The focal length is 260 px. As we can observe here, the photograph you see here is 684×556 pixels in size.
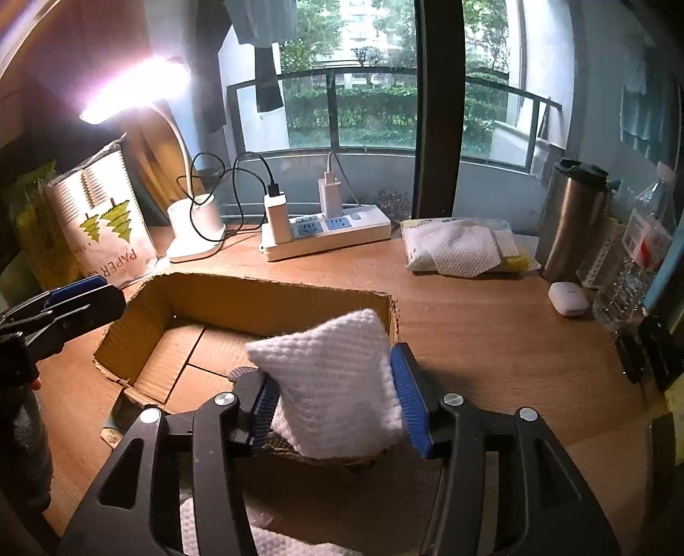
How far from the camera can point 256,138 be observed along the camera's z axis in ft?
1.554

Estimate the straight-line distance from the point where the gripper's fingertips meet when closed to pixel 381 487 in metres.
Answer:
0.120

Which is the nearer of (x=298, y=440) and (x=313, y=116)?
(x=298, y=440)

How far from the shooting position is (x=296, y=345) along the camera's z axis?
0.103 metres

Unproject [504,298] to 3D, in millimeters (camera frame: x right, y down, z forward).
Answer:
(205, 23, 277)

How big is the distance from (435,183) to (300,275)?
0.954ft

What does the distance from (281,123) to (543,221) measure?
499 millimetres

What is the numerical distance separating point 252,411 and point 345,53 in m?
0.536

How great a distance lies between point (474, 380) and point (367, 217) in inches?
11.00

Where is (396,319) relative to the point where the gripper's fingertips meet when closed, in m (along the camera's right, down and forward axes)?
(0.041, -0.008, 0.055)

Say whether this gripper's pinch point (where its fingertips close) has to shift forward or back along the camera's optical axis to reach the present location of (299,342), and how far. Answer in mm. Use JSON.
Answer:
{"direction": "back", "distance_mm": 25}

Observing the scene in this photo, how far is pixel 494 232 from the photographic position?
31.4cm

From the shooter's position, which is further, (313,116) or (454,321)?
(313,116)

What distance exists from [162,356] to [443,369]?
0.291 meters

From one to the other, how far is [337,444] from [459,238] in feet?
0.985

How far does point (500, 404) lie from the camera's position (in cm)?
18.0

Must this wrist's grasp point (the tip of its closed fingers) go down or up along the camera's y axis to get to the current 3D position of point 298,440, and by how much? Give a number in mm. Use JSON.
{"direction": "down", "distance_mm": 34}

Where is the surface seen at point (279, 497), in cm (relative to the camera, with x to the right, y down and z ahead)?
(-4.3, 16.1, 14.1)

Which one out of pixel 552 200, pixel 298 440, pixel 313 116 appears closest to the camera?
pixel 298 440

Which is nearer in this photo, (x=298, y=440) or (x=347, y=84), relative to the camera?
(x=298, y=440)

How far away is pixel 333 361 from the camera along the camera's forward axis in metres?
0.107

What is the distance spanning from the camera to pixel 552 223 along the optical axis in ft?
0.859

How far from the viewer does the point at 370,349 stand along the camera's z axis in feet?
0.382

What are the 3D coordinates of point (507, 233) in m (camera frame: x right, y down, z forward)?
(0.239, -0.065, 0.312)

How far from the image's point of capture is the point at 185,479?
0.136 meters

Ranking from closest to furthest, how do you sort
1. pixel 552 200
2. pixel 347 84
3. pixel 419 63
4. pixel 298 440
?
pixel 298 440, pixel 552 200, pixel 419 63, pixel 347 84

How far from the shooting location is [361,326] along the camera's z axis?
0.389 ft
